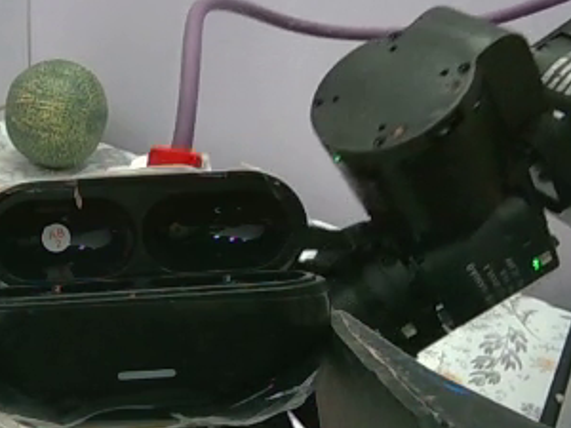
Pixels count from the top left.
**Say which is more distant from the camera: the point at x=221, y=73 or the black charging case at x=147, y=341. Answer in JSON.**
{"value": "point at x=221, y=73"}

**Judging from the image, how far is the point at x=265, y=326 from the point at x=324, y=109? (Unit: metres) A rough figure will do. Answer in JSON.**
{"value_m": 0.15}

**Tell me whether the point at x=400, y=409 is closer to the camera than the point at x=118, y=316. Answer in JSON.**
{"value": true}

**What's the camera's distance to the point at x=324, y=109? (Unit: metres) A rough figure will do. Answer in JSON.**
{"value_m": 0.27}

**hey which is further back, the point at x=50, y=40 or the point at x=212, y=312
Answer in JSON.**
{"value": "point at x=50, y=40"}

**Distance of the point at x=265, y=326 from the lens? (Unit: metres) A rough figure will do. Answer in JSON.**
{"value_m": 0.13}

